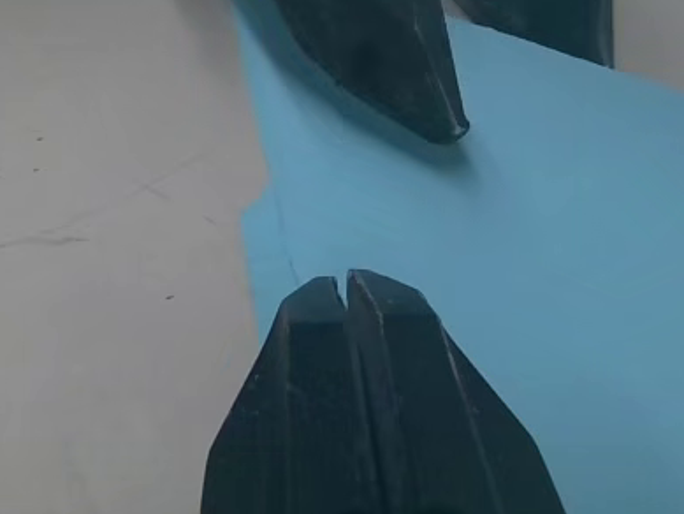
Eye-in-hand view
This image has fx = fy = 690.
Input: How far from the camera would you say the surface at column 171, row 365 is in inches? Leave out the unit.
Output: 3.9
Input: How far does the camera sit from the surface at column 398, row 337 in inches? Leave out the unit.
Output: 2.9
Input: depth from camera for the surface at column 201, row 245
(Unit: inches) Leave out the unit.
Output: 4.3
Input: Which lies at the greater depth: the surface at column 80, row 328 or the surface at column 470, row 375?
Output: surface at column 80, row 328
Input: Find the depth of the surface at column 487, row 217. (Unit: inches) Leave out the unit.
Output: 4.5
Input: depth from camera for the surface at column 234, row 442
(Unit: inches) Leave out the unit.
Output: 2.6
